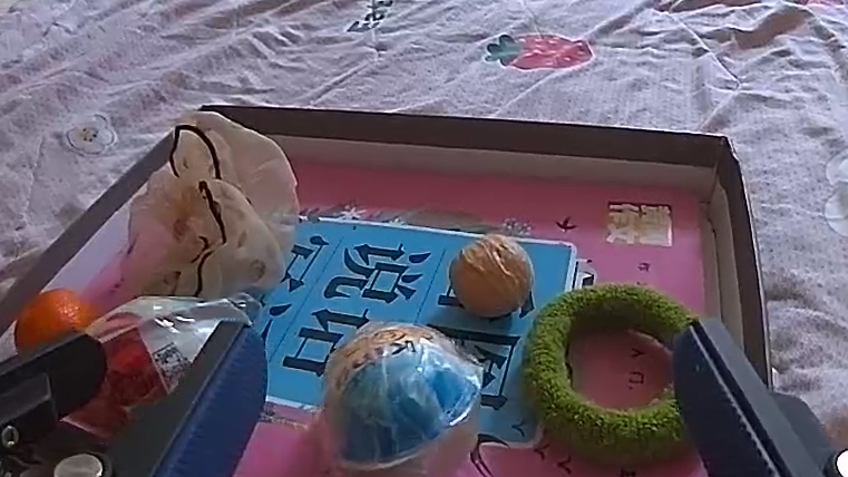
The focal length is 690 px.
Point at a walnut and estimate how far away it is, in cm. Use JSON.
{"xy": [490, 275], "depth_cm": 26.2}
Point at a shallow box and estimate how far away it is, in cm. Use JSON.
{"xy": [744, 251], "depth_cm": 26.3}
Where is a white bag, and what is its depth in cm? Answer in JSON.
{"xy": [210, 212], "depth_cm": 27.7}
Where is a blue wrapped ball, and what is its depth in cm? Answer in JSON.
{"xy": [399, 401], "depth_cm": 17.3}
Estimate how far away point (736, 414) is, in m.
0.090
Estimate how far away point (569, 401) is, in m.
0.209
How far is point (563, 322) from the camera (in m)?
0.244
